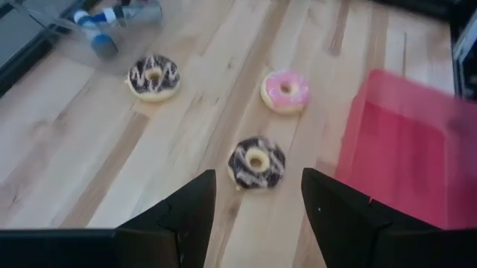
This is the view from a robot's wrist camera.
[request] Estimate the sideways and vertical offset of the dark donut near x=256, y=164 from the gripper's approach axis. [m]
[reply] right 0.012 and down 0.096
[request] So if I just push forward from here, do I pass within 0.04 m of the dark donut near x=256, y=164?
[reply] No.
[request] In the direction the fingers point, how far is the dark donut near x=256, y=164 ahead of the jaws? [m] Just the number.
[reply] 0.208
